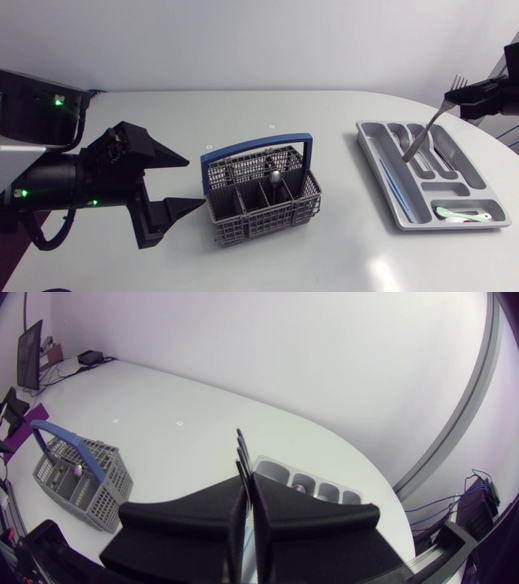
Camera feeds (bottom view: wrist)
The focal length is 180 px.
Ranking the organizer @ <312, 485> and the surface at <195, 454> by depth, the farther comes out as the surface at <195, 454>.
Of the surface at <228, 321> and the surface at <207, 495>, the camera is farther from the surface at <228, 321>.
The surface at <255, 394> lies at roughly 28.6 in from the camera.
